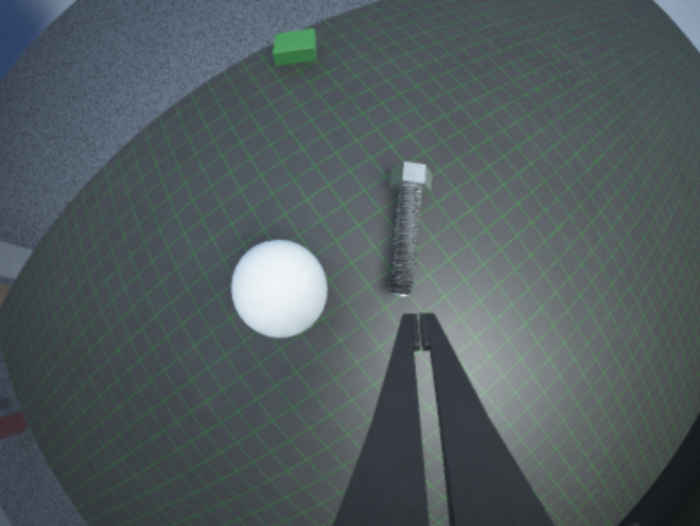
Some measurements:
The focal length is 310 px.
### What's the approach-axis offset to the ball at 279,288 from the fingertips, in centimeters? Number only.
3.5

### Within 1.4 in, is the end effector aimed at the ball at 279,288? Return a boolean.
False

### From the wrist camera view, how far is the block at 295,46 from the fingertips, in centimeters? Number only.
24.2

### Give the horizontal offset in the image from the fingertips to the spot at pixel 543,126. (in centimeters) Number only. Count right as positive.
+13.5

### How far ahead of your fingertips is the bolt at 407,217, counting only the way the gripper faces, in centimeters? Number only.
9.9

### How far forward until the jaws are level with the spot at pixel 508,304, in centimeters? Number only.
7.9

